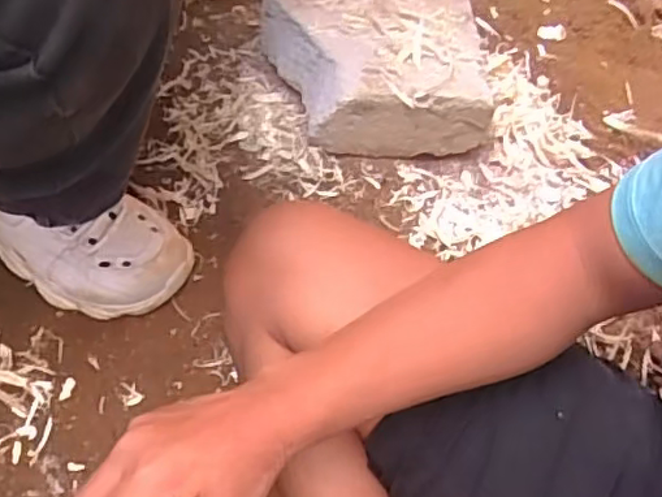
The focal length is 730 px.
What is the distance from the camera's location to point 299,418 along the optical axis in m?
0.394

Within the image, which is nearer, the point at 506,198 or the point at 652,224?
the point at 652,224

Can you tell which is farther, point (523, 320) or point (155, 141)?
point (155, 141)

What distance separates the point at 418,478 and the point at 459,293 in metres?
0.121

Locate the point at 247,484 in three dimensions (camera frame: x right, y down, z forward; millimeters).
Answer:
(-43, 122, 375)

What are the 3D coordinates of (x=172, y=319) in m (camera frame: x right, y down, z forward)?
(-0.141, 0.063, 0.645)

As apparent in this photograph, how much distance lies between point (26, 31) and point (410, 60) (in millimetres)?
396

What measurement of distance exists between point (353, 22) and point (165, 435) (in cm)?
46.4

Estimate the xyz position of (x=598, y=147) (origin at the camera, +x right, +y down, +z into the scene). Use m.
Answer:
(0.280, -0.105, 0.769)

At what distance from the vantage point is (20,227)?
64.1 cm

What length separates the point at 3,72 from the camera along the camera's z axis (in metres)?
0.351

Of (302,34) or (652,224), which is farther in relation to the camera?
(302,34)

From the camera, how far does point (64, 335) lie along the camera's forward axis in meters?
0.652

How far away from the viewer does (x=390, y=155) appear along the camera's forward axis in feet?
2.232

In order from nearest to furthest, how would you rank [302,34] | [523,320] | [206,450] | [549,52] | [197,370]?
[206,450]
[523,320]
[197,370]
[302,34]
[549,52]

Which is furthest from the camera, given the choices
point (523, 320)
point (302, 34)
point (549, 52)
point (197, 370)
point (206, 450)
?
point (549, 52)

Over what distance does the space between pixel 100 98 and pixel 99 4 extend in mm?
79

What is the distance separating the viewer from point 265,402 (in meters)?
0.401

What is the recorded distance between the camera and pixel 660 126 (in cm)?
92.0

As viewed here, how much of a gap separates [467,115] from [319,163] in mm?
140

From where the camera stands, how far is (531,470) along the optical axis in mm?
450

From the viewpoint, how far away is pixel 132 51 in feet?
1.288

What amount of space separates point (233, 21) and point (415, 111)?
0.301 metres
